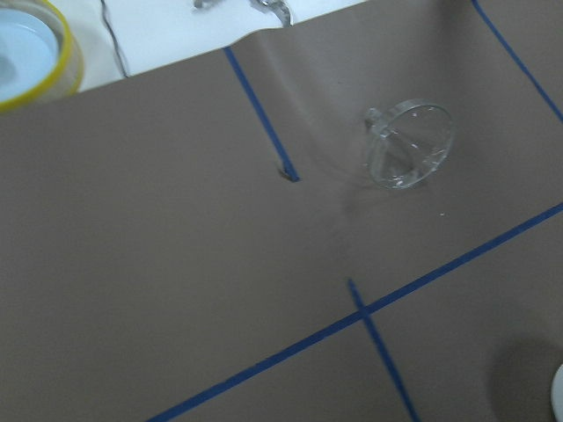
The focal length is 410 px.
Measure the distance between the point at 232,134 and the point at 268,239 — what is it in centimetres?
14.6

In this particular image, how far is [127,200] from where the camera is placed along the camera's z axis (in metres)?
0.477

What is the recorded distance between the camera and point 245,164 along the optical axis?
1.671 feet

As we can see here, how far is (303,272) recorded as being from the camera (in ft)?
1.548

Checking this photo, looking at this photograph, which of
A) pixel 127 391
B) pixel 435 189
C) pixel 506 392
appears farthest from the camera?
pixel 435 189

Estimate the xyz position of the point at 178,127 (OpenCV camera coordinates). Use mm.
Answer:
(-130, -107, 515)

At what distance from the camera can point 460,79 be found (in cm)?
58.9

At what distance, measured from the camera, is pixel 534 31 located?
2.084 feet

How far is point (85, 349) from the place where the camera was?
0.420 metres

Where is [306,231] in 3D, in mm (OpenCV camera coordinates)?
(30, 23, 489)

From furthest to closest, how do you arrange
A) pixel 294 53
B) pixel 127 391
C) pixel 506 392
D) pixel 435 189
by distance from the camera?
1. pixel 294 53
2. pixel 435 189
3. pixel 506 392
4. pixel 127 391

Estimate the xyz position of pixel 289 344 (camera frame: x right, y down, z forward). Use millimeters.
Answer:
(9, 143, 444)

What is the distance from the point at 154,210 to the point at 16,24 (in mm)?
384

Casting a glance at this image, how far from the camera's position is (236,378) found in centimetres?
42.7

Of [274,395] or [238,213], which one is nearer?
[274,395]

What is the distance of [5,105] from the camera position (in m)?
0.510

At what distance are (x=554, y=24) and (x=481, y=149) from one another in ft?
0.929

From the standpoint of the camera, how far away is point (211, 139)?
515mm

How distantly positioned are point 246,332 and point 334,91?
13.25 inches

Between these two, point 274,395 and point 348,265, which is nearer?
point 274,395

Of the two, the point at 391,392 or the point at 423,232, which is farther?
the point at 423,232

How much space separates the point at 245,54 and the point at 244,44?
1.9 cm

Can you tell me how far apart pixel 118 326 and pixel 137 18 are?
1.724ft
